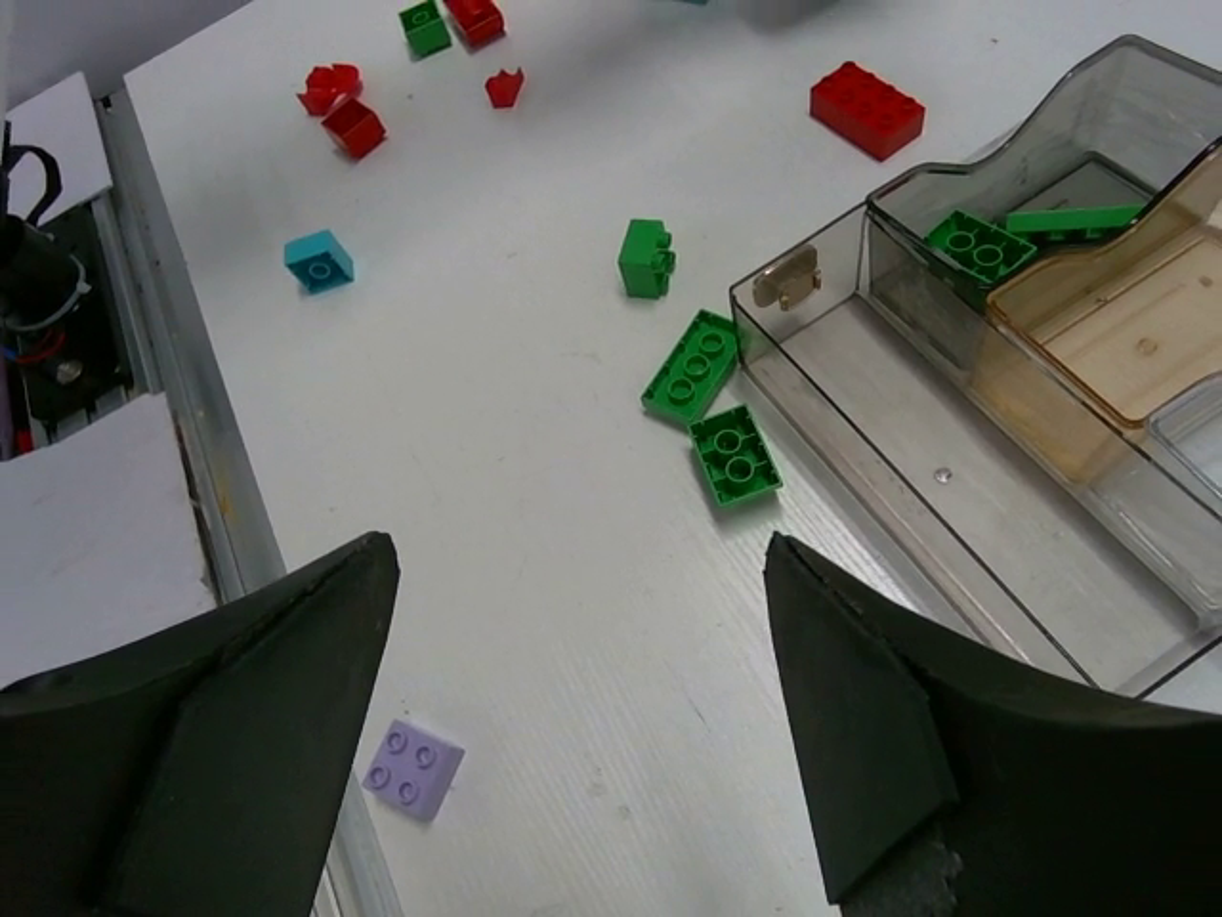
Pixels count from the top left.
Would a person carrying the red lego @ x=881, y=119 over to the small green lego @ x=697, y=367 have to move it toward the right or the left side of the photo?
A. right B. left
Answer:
B.
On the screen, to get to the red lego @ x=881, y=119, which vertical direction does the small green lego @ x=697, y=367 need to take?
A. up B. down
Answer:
A.
